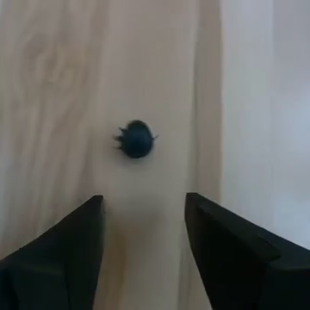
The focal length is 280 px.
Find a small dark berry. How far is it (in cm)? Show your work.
Location: (137, 140)
Endpoints: (121, 151), (149, 129)
Size in pixels = sqrt((149 - 121)^2 + (151 - 129)^2) = 36 px
Physical size: about 1.5 cm
Distance from the camera = focal length * physical size / size in pixels = 280 * 1.5 / 36 = 11.7 cm
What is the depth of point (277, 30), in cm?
14.8
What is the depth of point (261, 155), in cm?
13.2
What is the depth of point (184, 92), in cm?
12.9
